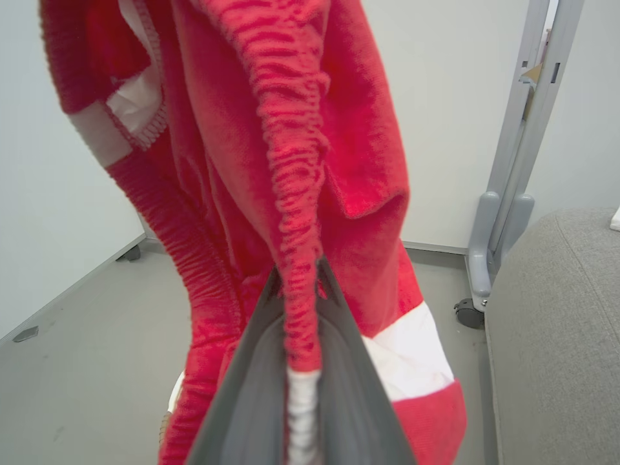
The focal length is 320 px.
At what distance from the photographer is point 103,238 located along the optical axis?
0.822 m

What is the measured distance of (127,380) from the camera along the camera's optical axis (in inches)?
24.61

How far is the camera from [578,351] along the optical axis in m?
0.303

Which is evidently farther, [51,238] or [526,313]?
[51,238]

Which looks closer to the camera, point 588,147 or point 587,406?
point 587,406

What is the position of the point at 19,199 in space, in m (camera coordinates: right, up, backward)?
(-0.616, 0.069, -0.619)

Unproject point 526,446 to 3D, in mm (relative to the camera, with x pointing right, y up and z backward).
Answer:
(221, -218, -326)

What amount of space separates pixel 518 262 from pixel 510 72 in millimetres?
381

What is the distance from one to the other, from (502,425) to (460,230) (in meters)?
0.487

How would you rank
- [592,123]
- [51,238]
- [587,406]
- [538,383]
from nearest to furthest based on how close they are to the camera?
[587,406]
[538,383]
[592,123]
[51,238]

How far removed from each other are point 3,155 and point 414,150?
0.867 m

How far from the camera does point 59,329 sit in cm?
75.0

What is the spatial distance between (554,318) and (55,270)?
0.945 m

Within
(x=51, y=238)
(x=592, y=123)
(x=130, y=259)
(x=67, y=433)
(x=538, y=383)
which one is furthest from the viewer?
(x=130, y=259)

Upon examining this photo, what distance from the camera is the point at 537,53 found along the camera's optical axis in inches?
23.08

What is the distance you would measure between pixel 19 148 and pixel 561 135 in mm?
1099

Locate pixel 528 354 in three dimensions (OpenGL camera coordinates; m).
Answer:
(0.249, -0.140, -0.371)

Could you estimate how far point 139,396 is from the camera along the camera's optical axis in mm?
595

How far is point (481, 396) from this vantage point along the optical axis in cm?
57.0

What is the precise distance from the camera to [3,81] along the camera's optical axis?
21.90 inches

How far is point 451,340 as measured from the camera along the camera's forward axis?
26.48 inches

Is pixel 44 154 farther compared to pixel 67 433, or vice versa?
pixel 44 154

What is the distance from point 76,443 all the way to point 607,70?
3.780 ft
